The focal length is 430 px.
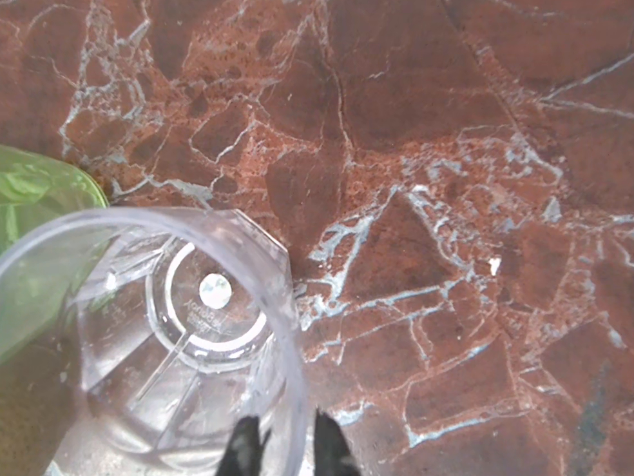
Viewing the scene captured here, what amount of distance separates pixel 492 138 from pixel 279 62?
89 millimetres

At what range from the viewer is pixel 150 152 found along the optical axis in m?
0.179

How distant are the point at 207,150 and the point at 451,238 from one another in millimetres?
106

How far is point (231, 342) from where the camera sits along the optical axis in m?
0.190

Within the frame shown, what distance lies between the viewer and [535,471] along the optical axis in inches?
7.68

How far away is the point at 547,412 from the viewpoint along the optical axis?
191mm

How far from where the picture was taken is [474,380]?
0.624ft

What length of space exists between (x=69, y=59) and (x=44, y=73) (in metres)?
0.013

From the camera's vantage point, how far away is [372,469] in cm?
19.8

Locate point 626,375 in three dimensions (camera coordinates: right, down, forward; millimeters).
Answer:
(120, 48, 188)

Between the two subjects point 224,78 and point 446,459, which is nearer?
point 224,78

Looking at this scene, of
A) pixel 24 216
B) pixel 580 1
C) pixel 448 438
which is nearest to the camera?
pixel 24 216

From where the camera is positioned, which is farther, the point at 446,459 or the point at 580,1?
the point at 446,459

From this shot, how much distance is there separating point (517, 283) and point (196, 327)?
0.433ft

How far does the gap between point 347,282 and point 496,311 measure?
2.36 inches

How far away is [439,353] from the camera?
189 millimetres

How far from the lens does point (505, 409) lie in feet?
0.629

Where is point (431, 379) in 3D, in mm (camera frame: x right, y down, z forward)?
(46, 53, 191)

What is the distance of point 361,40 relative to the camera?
17.0 centimetres

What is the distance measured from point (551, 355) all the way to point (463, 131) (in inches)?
3.55

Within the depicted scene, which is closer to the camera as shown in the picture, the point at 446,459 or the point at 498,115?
the point at 498,115

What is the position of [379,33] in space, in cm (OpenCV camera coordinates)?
(2.4, -7.7, 16.9)

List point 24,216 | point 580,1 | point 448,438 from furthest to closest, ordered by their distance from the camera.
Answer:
1. point 448,438
2. point 580,1
3. point 24,216
